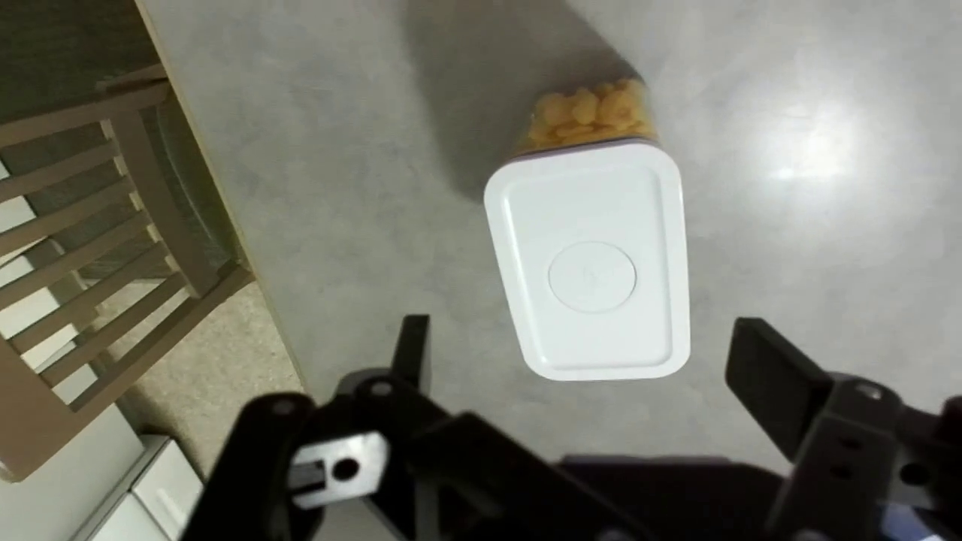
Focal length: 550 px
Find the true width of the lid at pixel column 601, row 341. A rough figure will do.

around 11 centimeters

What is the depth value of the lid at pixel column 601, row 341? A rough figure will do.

around 35 centimeters

